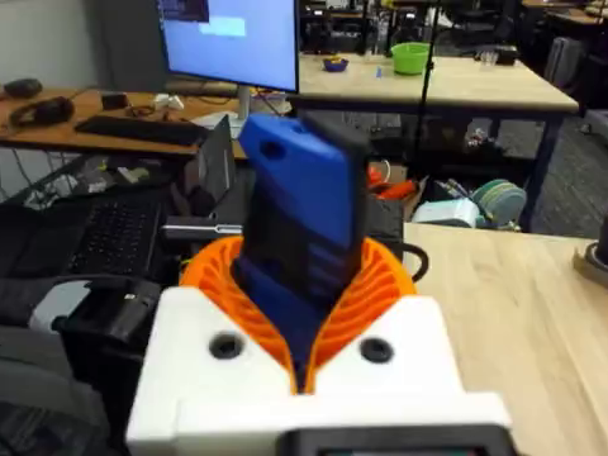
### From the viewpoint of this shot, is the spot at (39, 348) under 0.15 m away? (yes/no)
no

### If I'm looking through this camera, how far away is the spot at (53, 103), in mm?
1761 mm

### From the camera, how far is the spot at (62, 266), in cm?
76.8 cm

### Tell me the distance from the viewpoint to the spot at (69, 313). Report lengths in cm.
36.3 cm

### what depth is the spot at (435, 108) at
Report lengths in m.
2.304 m

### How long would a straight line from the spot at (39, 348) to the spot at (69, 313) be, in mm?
39 mm

